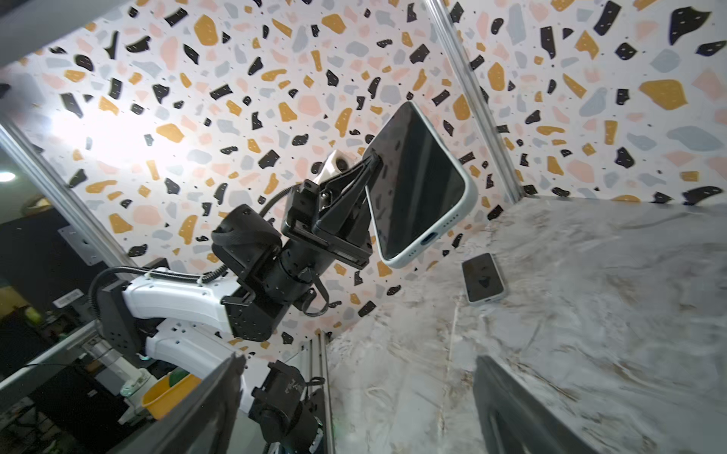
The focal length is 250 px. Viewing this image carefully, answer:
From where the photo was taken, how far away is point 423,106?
0.745 metres

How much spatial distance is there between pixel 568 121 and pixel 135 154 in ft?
3.388

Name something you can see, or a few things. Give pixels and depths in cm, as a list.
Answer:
- pale grey-blue phone case (470, 188): 13.6 cm

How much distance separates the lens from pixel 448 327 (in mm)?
510

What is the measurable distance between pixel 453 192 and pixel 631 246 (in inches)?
19.83

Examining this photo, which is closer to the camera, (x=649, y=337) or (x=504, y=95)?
(x=649, y=337)

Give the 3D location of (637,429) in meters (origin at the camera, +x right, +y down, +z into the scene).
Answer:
(0.285, 0.196, 0.261)

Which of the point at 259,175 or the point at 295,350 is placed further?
the point at 295,350

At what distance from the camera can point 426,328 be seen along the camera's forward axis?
543 millimetres

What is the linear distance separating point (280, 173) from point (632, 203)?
2.643 feet

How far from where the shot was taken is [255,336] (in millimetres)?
334

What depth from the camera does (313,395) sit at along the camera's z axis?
0.553 m

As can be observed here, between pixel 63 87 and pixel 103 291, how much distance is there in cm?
57.8

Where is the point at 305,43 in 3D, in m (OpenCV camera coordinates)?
(-0.142, -0.454, 0.683)

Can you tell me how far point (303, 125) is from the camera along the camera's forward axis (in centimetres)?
70.6

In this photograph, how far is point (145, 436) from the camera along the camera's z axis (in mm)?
61

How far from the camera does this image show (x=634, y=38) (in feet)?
1.338
